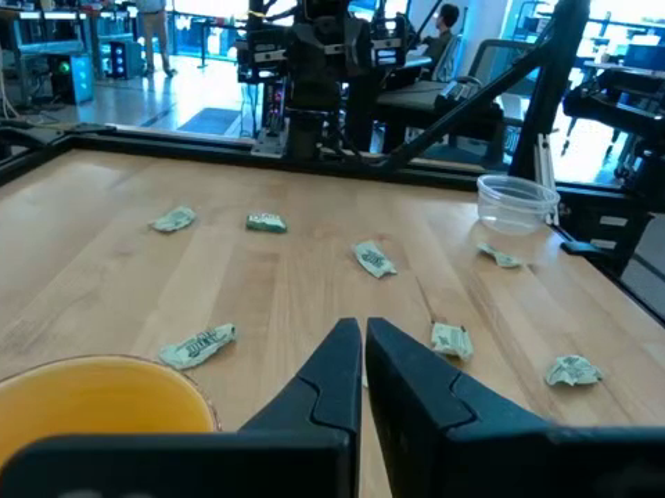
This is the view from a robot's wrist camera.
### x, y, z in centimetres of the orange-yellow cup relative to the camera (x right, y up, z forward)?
(-7.9, -5.0, 15.8)

